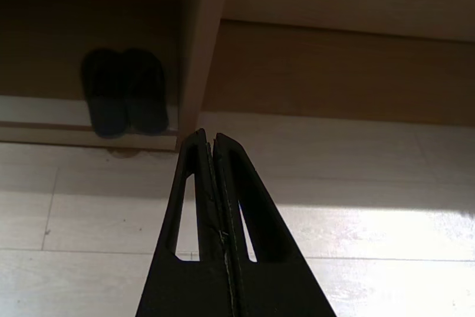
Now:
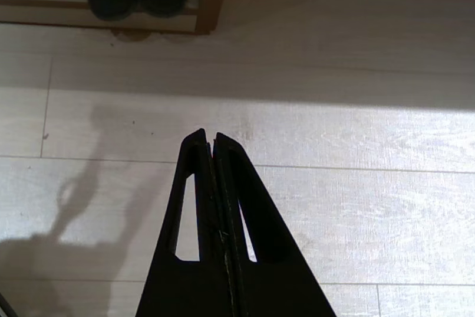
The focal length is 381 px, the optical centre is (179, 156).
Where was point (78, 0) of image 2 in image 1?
[84, 124]
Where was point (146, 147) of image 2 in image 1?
[135, 241]
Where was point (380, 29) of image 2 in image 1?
[322, 148]
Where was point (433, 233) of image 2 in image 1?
[395, 314]
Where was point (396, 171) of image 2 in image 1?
[353, 259]
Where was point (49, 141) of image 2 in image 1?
[50, 236]
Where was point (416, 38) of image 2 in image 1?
[351, 154]
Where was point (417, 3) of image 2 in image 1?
[348, 130]
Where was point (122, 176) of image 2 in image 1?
[113, 266]
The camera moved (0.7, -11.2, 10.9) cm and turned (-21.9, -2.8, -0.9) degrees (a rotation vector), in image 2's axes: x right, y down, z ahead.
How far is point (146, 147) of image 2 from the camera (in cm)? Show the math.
Match in image 1: (135, 241)
Lens distortion: small
Without the rotation = (135, 241) rotated by (21.9, 2.8, 0.9) degrees = (154, 93)
Shift in y = 93 - 147 = -54 px
Pixels from centre = 93 - 156 = -63 px
Depth = (focal length × move down - pixels from centre × move ahead) / shift = (381 × (-11.2) - (-63) × 10.9) / (-54) = (-4267.2 - (-686.7)) / (-54) = -3580.5 / (-54) = 66.3 cm
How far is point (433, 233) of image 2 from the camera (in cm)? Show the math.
Match in image 1: (395, 314)
Lens distortion: too large to triangulate
Estimated depth ≈ 66.7 cm
